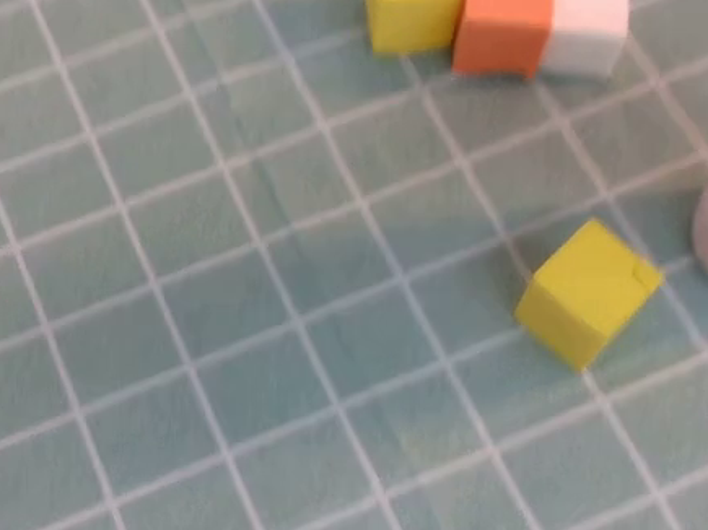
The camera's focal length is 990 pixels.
the yellow block @ <588, 290> measured width: 4.7 centimeters
depth of the yellow block @ <588, 290>: 37.0 centimeters
